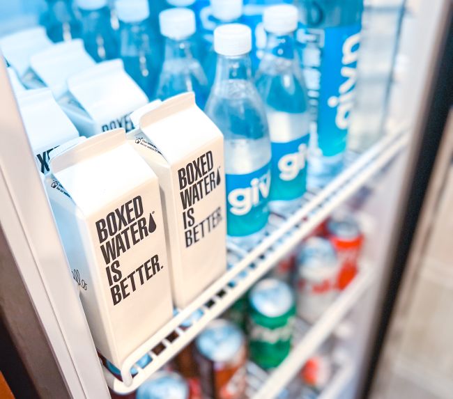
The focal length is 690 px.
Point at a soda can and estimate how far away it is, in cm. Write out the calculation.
Pixel: (270, 322)
Opposite edges: (267, 368), (273, 278)
Size in pixels = sqrt((273 - 267)^2 + (368 - 278)^2) = 90 px
True size: about 11.5 cm
Depth = focal length * true size / size in pixels = 690 * 11.5 / 90 = 88.2 cm
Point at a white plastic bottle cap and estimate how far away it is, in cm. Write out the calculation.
Pixel: (233, 40)
Opposite edges: (214, 41), (251, 37)
Size in pixels = sqrt((251 - 214)^2 + (41 - 37)^2) = 37 px
True size: about 3.3 cm
Depth = focal length * true size / size in pixels = 690 * 3.3 / 37 = 61.5 cm
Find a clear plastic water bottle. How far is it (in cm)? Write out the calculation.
Pixel: (241, 134)
Opposite edges: (231, 24), (251, 245)
Size in pixels = sqrt((251 - 231)^2 + (245 - 24)^2) = 222 px
True size: about 21.8 cm
Depth = focal length * true size / size in pixels = 690 * 21.8 / 222 = 67.8 cm
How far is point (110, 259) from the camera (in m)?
0.547
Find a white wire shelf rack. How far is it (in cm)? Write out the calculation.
Pixel: (257, 262)
Opposite edges: (113, 389), (405, 132)
Size in pixels = sqrt((405 - 113)^2 + (389 - 132)^2) = 389 px
True size: about 39.7 cm
Depth = focal length * true size / size in pixels = 690 * 39.7 / 389 = 70.4 cm
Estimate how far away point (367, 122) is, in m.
0.867
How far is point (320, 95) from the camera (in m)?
0.761
